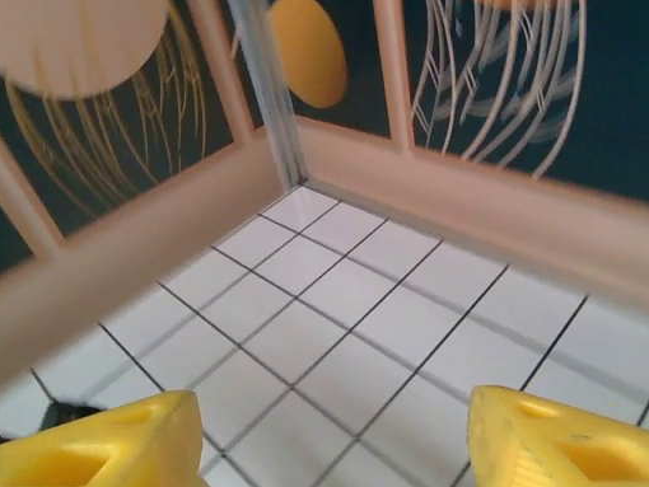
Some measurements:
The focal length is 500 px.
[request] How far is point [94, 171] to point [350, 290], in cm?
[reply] That's roughly 39.6cm.
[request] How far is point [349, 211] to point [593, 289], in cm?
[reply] That's roughly 37.0cm.
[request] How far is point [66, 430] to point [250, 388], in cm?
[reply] That's roughly 52.9cm.
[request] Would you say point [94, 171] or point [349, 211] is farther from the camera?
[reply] The more distant is point [349, 211].
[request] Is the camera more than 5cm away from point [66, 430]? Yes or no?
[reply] yes
